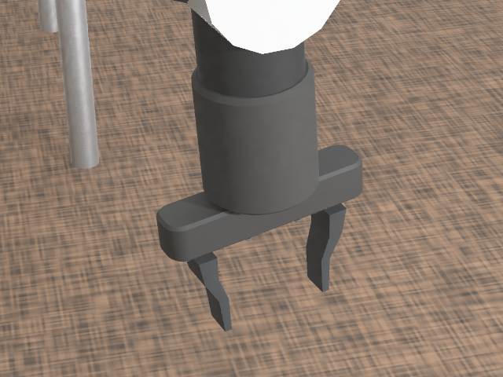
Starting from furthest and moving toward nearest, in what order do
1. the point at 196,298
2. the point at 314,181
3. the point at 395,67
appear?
the point at 395,67 > the point at 196,298 > the point at 314,181

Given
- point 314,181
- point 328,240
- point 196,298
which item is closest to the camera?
point 314,181

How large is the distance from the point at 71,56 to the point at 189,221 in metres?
0.488

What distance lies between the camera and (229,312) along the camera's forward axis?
0.779 m

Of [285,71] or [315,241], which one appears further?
[315,241]

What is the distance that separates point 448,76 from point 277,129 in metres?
0.754

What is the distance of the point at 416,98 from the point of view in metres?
1.362

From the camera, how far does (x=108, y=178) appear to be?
121.1cm

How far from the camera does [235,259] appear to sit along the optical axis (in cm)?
107.6

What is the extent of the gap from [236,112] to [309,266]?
6.52 inches

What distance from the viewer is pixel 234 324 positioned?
0.989m

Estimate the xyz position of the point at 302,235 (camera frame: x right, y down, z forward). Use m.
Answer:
(0.046, 0.041, 1.110)

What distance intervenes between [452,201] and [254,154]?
49.4 cm

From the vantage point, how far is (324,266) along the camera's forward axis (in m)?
0.800

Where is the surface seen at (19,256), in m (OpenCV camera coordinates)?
(-0.202, 0.059, 1.087)

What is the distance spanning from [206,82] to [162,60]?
78.5 cm

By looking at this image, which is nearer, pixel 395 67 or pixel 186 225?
pixel 186 225

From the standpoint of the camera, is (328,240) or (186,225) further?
(328,240)

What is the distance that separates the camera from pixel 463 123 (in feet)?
4.279

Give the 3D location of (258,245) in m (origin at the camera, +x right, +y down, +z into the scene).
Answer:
(0.006, 0.050, 1.096)

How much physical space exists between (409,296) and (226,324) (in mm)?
278

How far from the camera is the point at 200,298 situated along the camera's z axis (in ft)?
3.356

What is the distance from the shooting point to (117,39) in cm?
153.2
